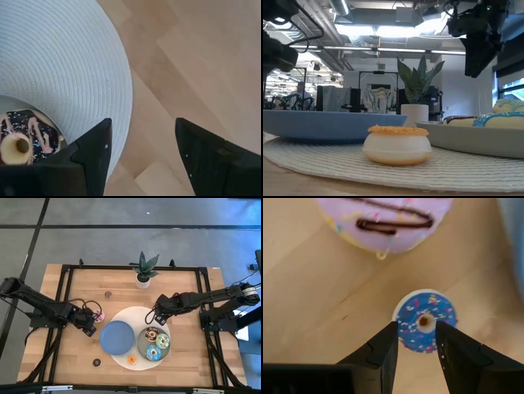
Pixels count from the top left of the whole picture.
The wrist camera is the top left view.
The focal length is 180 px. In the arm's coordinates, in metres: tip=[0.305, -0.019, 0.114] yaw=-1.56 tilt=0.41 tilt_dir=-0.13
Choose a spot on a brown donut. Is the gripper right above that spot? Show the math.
Brown donut: pixel (16, 142)
Going straight down, the gripper lands at: (132, 116)
Error right in the image ≈ -0.128 m
Error up in the image ≈ -0.028 m
Image right, in the arm's axes = (cos(yaw), sin(yaw)) = (cos(-1.56), sin(-1.56)) = (0.011, -1.000)
Image up, in the arm's axes = (-sin(yaw), cos(yaw)) = (1.000, 0.011)
Move = error right × image right + error up × image up = -0.128 × (0.011, -1.000) + (-0.028) × (1.000, 0.011) = (-0.029, 0.128) m
Target = tip + move = (0.305, -0.019) + (-0.029, 0.128) = (0.276, 0.109) m
Length of the move = √((-0.029)² + 0.128²) = 0.131 m
Lined up (within 0.02 m)? 0.131 ≥ 0.02, so no
